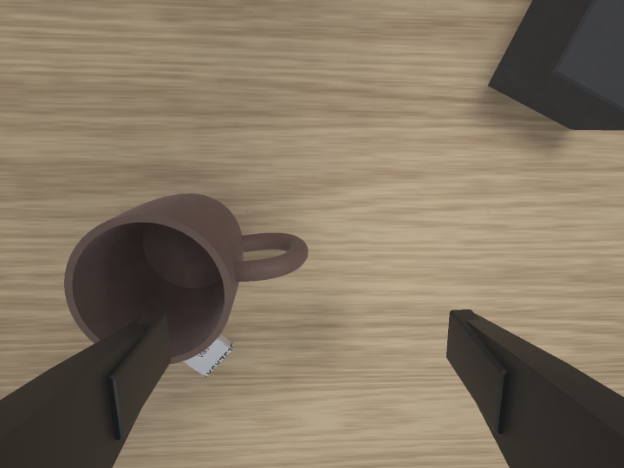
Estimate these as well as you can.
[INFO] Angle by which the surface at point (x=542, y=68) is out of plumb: 0°
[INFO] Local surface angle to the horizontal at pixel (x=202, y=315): 88°
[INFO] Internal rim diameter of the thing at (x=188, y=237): 6 centimeters
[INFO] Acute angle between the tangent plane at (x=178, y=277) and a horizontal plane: 0°
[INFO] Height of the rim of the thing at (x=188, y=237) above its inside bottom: 7 centimeters
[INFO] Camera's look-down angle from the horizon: 74°
